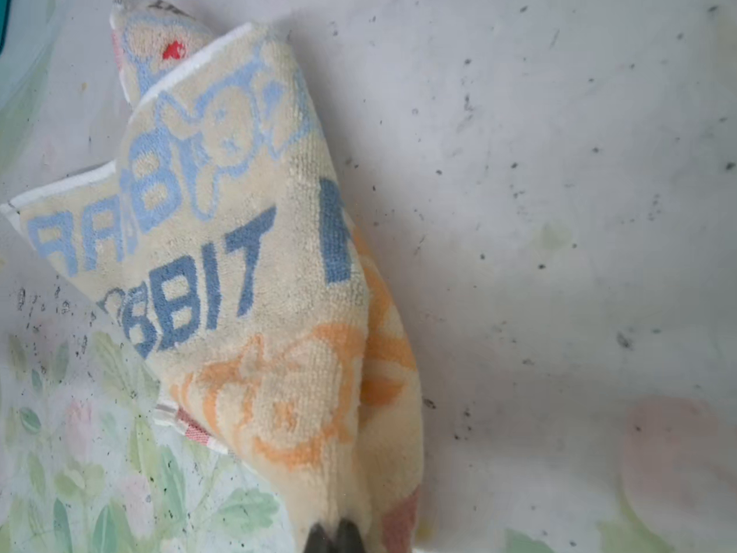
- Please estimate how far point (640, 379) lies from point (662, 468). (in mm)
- About 26 millimeters
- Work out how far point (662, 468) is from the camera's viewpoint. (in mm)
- About 125 millimeters
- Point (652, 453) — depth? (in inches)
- About 5.0 inches
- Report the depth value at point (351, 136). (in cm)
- About 18.3 centimeters
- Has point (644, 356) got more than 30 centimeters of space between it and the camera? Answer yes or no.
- No
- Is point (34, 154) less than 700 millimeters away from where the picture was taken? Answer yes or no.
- Yes
